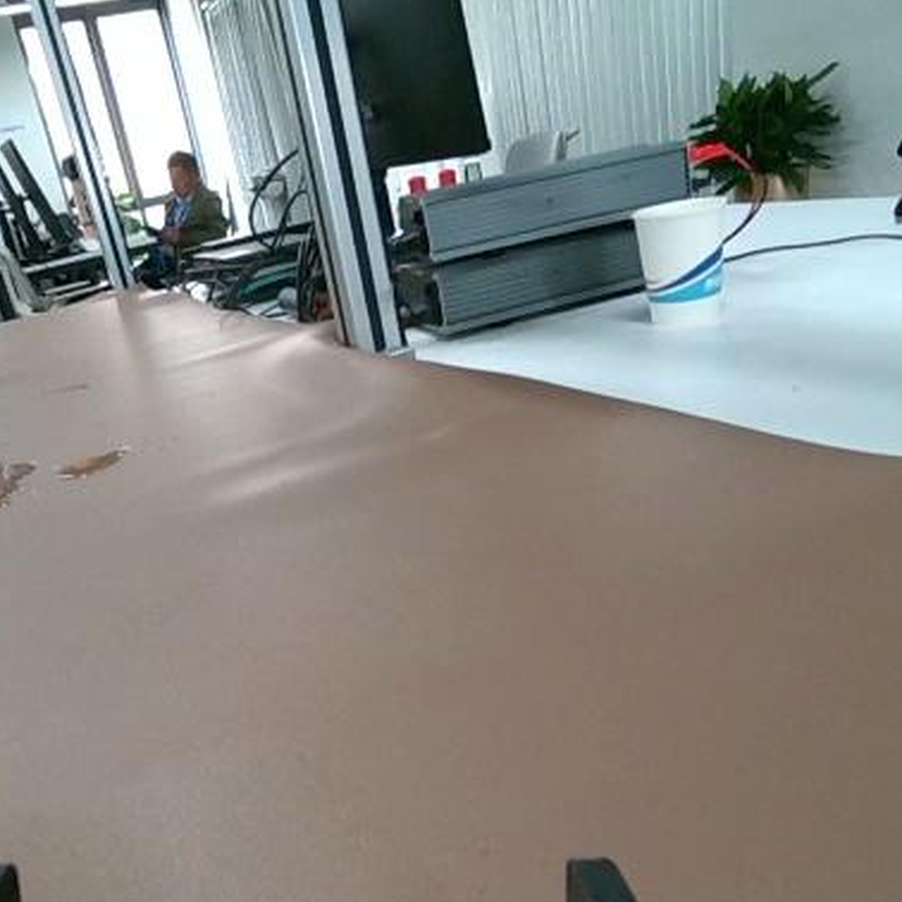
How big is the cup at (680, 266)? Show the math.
Actual size ~ 8.8 cm
Edge pixels: (680, 201), (680, 323)
Size in pixels = 323 - 201 = 122 px
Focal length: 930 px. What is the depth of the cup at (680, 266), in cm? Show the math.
Depth = focal length * actual size / size in pixels = 930 * 8.8 / 122 = 67.1 cm
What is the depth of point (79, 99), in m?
1.639
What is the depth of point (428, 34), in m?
1.013
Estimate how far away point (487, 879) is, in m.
0.216
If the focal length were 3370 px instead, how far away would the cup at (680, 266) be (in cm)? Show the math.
Depth = focal length * actual size / size in pixels = 3370 * 8.8 / 122 = 243.1 cm
